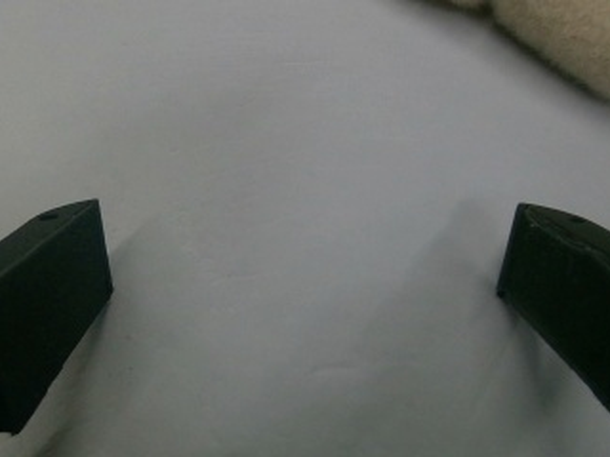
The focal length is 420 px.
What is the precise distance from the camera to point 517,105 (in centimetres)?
12.9

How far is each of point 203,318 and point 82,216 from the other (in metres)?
0.04

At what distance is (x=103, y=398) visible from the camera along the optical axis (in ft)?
0.28

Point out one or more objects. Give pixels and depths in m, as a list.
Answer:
- cream glove (599,42): 0.122 m

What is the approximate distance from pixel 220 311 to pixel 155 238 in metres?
0.03

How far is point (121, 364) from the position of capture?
0.09m

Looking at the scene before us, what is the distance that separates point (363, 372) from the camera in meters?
0.09

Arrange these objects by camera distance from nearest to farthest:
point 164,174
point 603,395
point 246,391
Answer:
point 603,395, point 246,391, point 164,174

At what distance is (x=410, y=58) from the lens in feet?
0.44

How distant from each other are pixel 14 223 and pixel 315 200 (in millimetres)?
77

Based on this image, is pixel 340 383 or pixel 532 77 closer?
pixel 340 383

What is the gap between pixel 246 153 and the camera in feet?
0.37

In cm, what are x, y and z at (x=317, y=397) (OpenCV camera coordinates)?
(0.3, 3.6, 8.9)

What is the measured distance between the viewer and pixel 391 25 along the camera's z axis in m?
0.14

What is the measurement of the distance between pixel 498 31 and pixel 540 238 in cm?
9.5

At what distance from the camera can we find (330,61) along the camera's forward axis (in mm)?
130

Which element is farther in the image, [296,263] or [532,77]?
[532,77]

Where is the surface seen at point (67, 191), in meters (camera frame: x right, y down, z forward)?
(-0.062, -0.010, 0.104)
